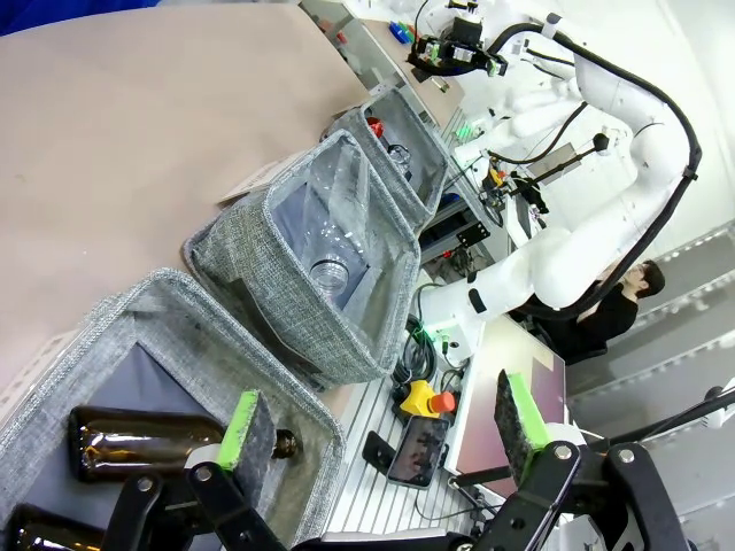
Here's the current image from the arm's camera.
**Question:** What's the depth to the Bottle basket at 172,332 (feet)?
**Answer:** 1.1 ft

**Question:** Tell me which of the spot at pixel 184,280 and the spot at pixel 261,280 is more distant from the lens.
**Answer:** The spot at pixel 261,280

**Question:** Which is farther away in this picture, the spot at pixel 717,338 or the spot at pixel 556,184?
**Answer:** The spot at pixel 556,184

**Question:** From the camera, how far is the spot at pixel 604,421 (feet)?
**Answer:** 8.7 ft

